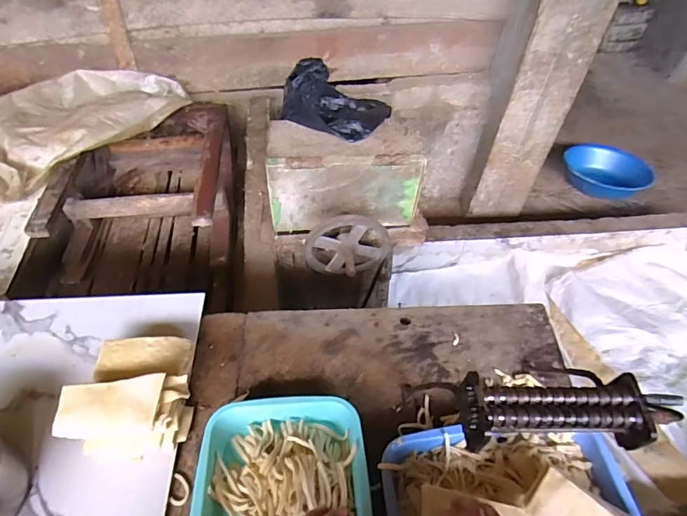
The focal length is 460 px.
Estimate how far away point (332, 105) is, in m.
0.990
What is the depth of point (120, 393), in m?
0.612
